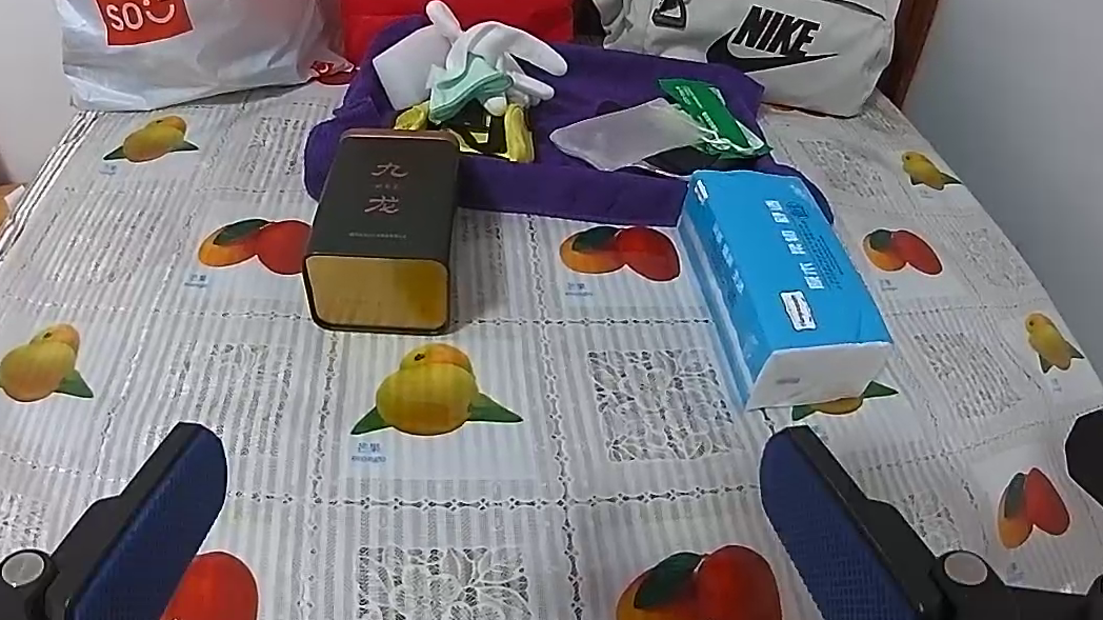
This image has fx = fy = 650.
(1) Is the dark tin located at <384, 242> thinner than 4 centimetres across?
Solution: no
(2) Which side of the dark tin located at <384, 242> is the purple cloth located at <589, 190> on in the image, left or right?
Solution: right
